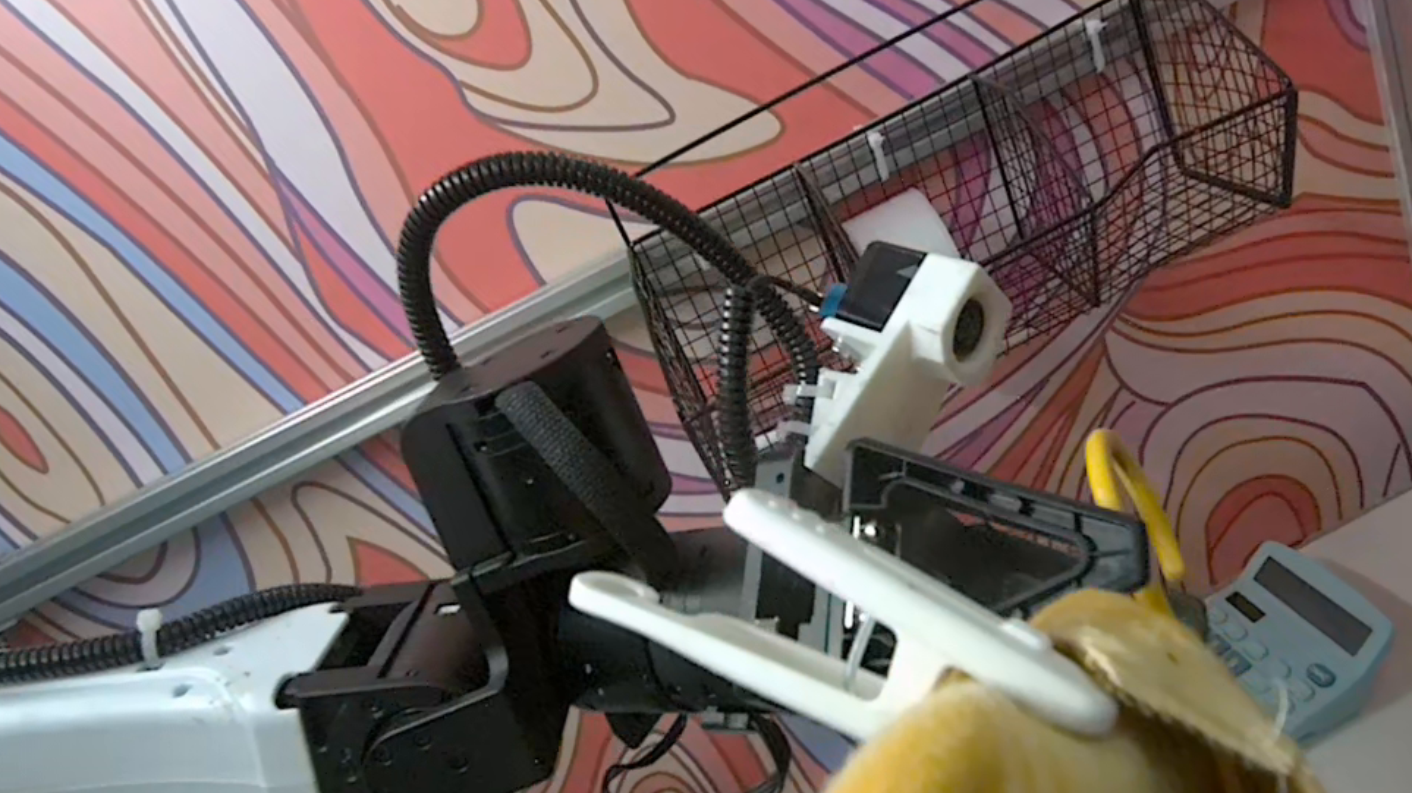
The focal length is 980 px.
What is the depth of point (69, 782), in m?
0.316
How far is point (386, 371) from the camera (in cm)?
62.7
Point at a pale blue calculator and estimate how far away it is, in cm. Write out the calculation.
Location: (1298, 629)
Opposite edges: (1242, 575), (1361, 700)
Size in pixels = √((1361 - 1242)² + (700 - 575)²) = 173 px
Physical size ≈ 10.9 cm
Distance = focal length × physical size / size in pixels = 980 × 10.9 / 173 = 61.7 cm
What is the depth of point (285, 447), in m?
0.624
